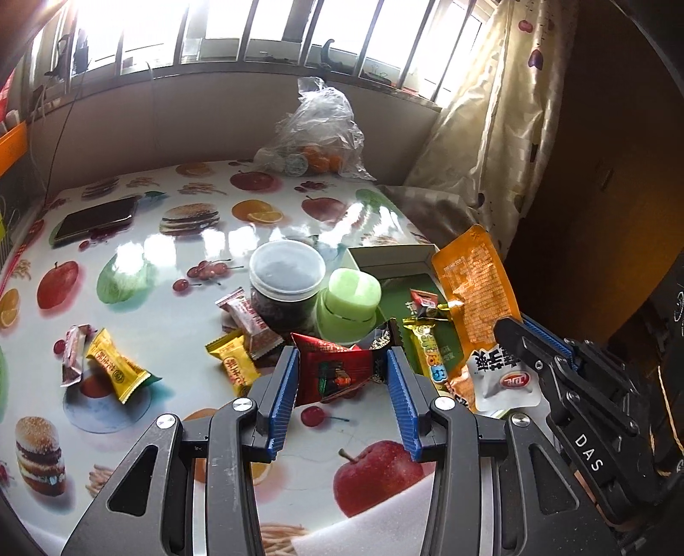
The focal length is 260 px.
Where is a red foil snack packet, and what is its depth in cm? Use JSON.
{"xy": [262, 338], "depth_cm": 22.8}
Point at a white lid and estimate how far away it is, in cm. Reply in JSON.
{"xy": [286, 269], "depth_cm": 23.0}
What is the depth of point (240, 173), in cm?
45.4
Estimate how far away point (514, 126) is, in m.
0.49
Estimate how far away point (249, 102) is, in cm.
44.0
